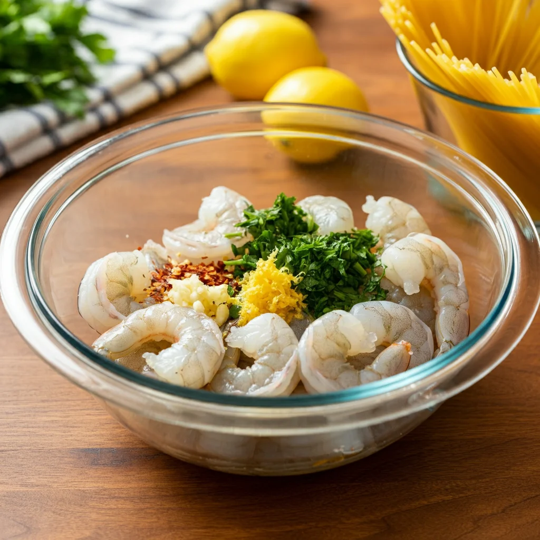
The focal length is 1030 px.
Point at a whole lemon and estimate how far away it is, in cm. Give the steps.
Pixel: (260, 51)
Edges: (210, 66), (314, 36)
Size in the image = sqrt((314 - 210)^2 + (66 - 36)^2) = 108 px
Actual size ≈ 6.9 cm
Depth = focal length * actual size / size in the image = 1030 * 6.9 / 108 = 65.8 cm
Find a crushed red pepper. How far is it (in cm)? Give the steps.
Pixel: (185, 272)
Edges: (150, 282), (230, 272)
Size in the image = sqrt((230 - 150)^2 + (282 - 272)^2) = 81 px
Actual size ≈ 3.8 cm
Depth = focal length * actual size / size in the image = 1030 * 3.8 / 81 = 48.3 cm
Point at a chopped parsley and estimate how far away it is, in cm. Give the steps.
Pixel: (312, 257)
Edges: (238, 223), (385, 292)
Size in the image = sqrt((385 - 238)^2 + (292 - 223)^2) = 162 px
Actual size ≈ 7.7 cm
Depth = focal length * actual size / size in the image = 1030 * 7.7 / 162 = 49.0 cm
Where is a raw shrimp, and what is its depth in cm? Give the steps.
Pixel: (175, 330)
Edges: (105, 332), (224, 354)
Size in the image = sqrt((224 - 105)^2 + (354 - 332)^2) = 121 px
Actual size ≈ 5.1 cm
Depth = focal length * actual size / size in the image = 1030 * 5.1 / 121 = 43.4 cm
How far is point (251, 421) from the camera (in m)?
0.389
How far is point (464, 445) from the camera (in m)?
0.465
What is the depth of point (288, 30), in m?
0.661
